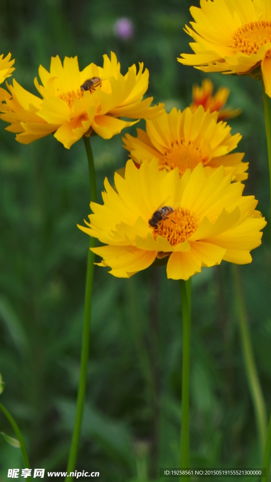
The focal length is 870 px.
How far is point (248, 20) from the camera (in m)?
0.275
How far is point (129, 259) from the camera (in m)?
0.249
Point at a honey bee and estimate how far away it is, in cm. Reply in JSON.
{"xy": [162, 215], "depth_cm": 26.3}
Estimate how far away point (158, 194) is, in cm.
26.2
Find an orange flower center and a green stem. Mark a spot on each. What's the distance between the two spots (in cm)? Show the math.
Orange flower center: at (177, 226), depth ~ 26.5 cm
Green stem: at (85, 328), depth ~ 25.7 cm
Gap in the image plane ~ 4.1 cm
Depth gap = 26.5 - 25.7 = 0.8 cm
Total distance = sqrt(gap in the image plane**2 + depth gap**2) = sqrt(4.1**2 + 0.8**2) = 4.2 cm
